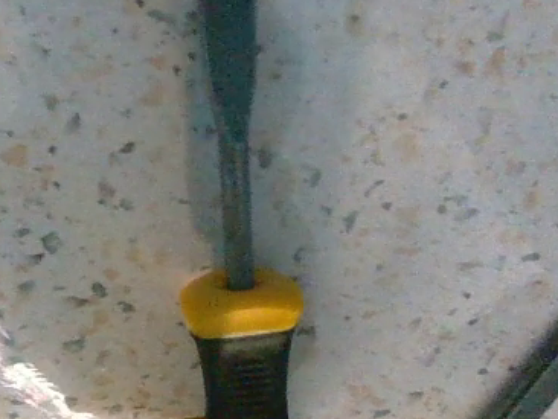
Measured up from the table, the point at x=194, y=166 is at 0 cm.
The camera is 8 cm above the table.
